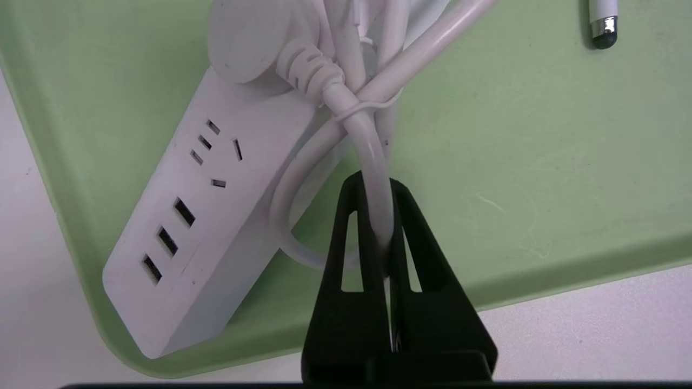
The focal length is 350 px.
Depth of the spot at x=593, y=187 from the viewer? 15.2cm from the camera.
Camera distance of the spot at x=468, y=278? I'd estimate 16.2cm.
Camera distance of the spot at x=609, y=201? Its depth is about 15.2cm.
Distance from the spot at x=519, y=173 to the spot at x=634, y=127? Estimated: 5.1cm.
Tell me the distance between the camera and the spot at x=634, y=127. Somewhere near 14.8cm.
